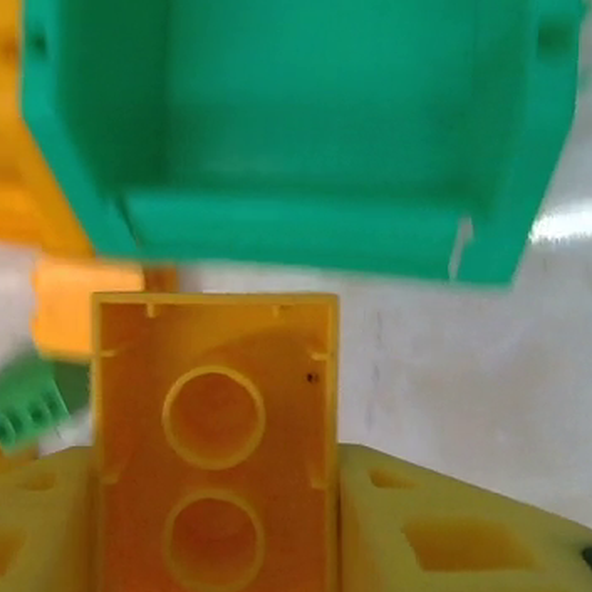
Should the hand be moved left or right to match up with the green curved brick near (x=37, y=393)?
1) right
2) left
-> 2)
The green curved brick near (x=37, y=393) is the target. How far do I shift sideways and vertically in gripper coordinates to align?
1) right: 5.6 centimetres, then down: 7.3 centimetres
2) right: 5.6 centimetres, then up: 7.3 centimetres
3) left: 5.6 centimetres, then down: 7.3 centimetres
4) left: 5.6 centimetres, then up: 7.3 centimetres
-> 3)
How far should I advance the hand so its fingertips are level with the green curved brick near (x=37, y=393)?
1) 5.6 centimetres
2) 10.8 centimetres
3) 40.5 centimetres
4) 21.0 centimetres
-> 2)
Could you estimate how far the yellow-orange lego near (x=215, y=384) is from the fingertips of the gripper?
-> 1.5 centimetres.
